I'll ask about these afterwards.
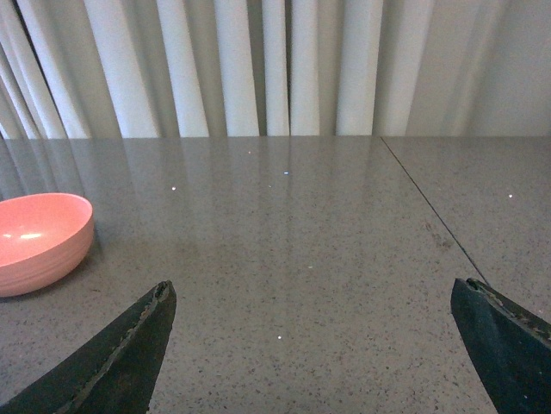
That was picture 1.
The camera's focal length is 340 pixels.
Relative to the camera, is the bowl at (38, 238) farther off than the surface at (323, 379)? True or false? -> True
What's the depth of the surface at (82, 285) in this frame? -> 32.2 cm
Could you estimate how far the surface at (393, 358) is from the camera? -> 24.9 cm
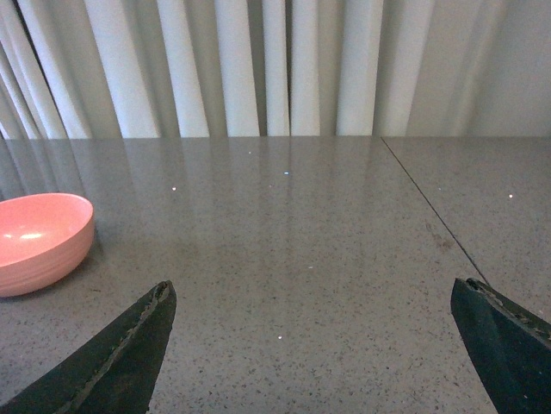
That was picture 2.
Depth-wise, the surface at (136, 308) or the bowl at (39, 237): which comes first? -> The surface at (136, 308)
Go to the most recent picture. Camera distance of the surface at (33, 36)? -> 60.6 cm
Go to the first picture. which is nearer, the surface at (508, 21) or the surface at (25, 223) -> The surface at (25, 223)
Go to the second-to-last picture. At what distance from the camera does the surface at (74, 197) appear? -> 36.0 cm
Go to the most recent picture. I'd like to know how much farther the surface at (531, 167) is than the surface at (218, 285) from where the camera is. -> 24.4 cm
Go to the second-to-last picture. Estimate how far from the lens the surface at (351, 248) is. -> 36.8 cm
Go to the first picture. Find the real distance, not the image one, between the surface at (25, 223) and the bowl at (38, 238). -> 2.1 cm
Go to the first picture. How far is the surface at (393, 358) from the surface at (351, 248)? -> 13.7 cm
